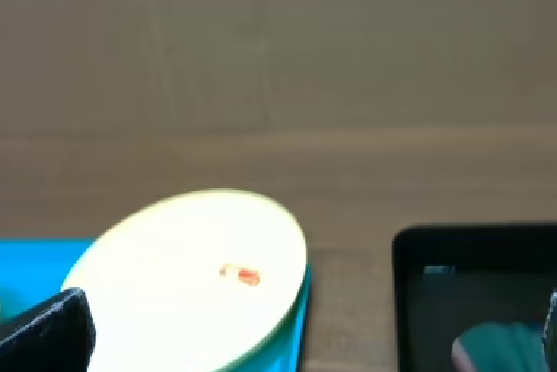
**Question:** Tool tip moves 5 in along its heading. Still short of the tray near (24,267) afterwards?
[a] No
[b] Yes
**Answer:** [b] Yes

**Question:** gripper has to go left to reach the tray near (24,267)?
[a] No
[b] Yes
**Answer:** [b] Yes

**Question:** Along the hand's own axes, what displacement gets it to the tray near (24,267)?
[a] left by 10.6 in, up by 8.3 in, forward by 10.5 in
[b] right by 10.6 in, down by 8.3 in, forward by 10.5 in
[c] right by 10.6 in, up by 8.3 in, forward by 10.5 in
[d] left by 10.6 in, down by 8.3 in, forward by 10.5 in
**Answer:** [d] left by 10.6 in, down by 8.3 in, forward by 10.5 in

